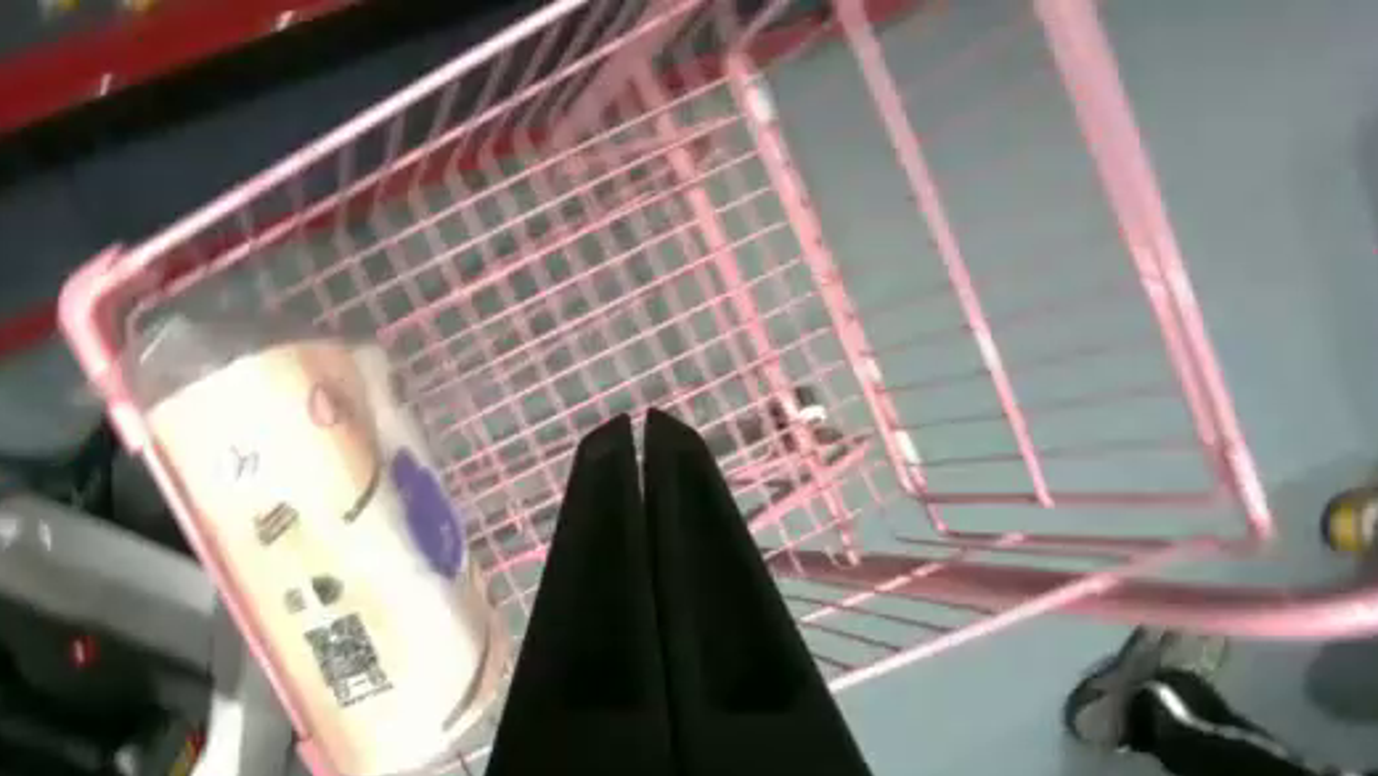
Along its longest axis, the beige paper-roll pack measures 18.7 cm.
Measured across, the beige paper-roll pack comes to 10.9 cm.
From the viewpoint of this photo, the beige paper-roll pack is 35.3 cm away.
